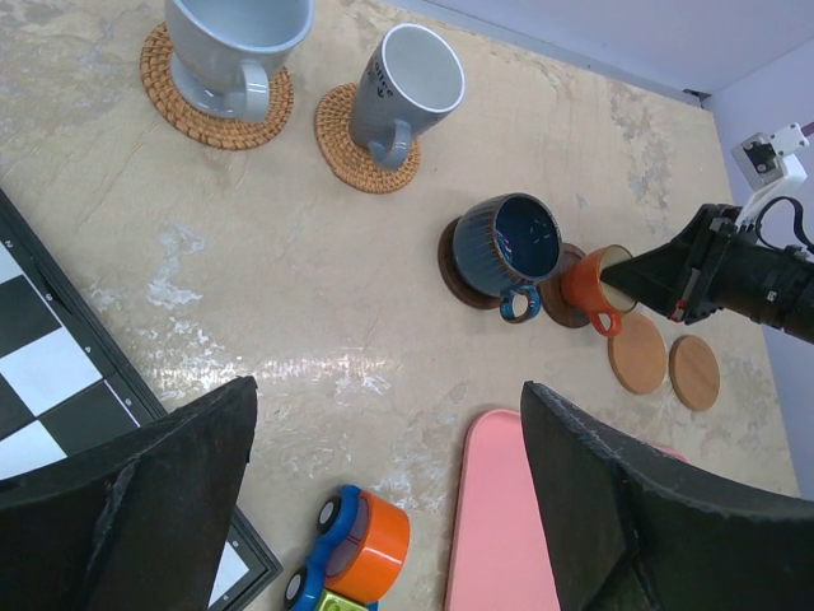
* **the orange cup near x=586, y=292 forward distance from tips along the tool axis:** 9.6 inches
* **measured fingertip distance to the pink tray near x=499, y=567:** 13.0 inches
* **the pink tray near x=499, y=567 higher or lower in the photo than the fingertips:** lower
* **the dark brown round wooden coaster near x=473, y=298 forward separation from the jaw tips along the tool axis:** 8.7 inches
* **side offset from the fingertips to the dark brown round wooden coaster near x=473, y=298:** right: 2.4 inches
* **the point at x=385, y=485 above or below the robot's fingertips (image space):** below
